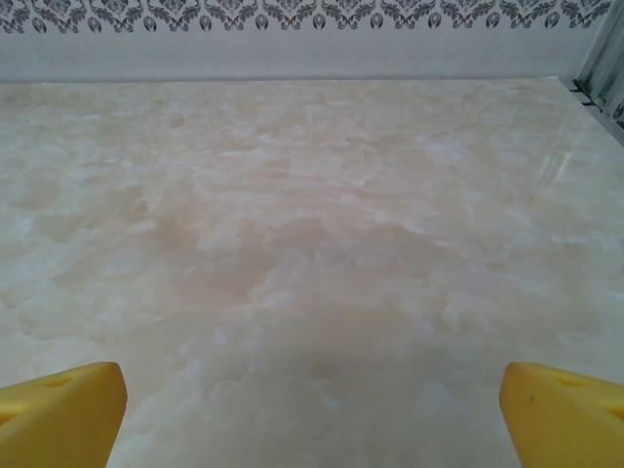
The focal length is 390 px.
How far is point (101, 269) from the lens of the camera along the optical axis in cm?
22.7

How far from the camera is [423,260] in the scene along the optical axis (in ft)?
0.745

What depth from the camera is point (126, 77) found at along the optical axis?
431 mm

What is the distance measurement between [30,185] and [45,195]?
0.067 ft

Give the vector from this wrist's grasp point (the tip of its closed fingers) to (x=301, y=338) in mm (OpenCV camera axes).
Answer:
(-6, 15, 101)

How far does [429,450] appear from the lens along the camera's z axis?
0.158 m

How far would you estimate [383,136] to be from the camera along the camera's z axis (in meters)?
0.320

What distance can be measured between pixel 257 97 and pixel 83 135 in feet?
0.522

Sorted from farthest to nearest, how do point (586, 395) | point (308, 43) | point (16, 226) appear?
point (308, 43)
point (16, 226)
point (586, 395)

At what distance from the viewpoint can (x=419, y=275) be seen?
8.65 inches

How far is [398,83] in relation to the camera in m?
0.388

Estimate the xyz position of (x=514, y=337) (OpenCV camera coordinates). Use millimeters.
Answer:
(102, 50, 192)

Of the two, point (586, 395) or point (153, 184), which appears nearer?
point (586, 395)

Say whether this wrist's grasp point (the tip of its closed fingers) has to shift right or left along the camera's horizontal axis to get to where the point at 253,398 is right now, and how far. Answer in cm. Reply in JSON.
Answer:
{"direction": "left", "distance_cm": 2.8}

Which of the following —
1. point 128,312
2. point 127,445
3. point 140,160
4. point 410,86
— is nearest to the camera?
point 127,445

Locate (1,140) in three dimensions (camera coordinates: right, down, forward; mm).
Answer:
(-267, -84, 326)

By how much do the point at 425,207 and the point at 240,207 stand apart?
12.6 cm

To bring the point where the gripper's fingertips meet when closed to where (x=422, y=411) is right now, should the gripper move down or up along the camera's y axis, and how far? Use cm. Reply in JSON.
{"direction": "down", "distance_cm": 4.1}

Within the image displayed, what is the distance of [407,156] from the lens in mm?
300

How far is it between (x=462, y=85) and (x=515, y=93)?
0.164 feet

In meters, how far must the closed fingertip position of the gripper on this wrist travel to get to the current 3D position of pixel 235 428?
0.092

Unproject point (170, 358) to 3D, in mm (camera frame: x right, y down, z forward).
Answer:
(-70, 59, 188)

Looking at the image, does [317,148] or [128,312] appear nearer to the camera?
[128,312]

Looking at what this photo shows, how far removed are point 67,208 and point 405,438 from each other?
0.257 metres

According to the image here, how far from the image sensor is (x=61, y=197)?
273 millimetres

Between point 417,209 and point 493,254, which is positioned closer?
point 493,254

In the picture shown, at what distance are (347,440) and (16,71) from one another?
52.0cm
